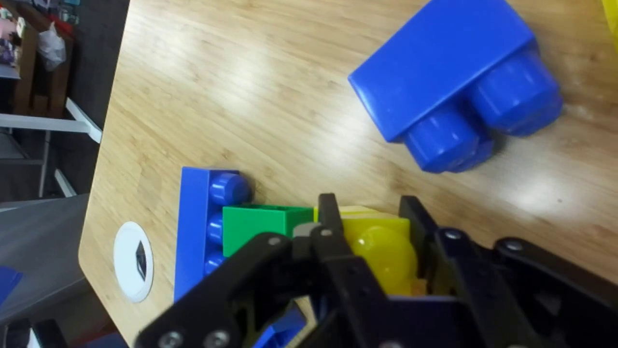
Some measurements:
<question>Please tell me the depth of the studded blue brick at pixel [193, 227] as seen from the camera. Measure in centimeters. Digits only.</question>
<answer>27.9</answer>
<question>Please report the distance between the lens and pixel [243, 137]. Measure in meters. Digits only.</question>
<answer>0.298</answer>
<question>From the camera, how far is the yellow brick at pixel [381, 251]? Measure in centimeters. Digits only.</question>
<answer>14.0</answer>
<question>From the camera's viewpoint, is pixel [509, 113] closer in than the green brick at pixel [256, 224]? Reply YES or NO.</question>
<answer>YES</answer>
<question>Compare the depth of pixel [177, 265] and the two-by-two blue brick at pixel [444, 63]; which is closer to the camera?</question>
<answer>two-by-two blue brick at pixel [444, 63]</answer>
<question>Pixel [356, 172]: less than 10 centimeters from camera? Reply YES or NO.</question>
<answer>NO</answer>
